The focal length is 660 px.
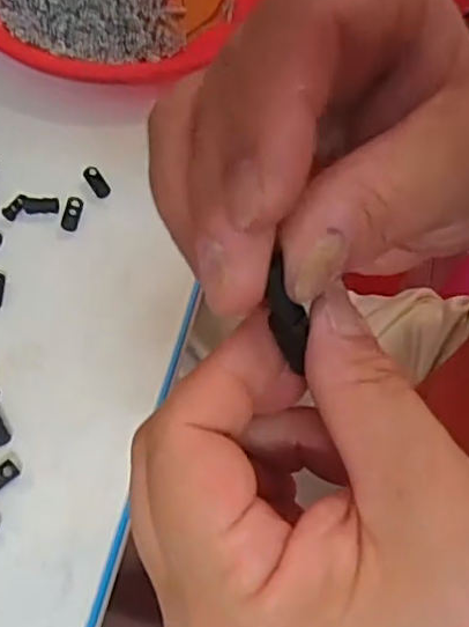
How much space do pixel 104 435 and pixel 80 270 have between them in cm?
9.6

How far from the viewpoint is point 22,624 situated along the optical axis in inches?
10.41

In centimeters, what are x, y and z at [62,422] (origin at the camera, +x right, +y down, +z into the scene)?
(-8.4, 5.4, 31.4)

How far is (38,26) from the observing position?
43.4cm

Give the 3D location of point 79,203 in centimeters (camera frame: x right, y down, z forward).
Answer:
(-8.8, -6.1, 37.6)

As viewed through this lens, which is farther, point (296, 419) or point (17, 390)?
point (17, 390)

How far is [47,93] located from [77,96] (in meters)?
0.02

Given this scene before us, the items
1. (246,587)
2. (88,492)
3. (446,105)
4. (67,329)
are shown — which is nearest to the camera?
(246,587)

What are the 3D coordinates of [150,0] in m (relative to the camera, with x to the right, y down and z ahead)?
(-0.057, -0.209, 0.460)

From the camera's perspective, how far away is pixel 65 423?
0.31 m

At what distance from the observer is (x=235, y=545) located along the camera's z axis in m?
0.12

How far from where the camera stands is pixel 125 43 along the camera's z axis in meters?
0.43

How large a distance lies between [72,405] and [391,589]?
22.9 cm

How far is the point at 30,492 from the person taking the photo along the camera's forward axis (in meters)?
0.29

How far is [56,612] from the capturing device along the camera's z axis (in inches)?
10.49

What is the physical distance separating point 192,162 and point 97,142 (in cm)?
26.6

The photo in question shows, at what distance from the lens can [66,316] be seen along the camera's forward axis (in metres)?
0.35

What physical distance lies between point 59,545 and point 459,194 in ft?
0.73

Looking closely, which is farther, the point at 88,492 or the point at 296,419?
the point at 88,492

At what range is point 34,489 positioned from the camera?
29.3 centimetres

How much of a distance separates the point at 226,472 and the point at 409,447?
3.7cm

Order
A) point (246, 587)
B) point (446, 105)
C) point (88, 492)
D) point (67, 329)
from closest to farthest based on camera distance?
1. point (246, 587)
2. point (446, 105)
3. point (88, 492)
4. point (67, 329)

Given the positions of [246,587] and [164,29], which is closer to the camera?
[246,587]
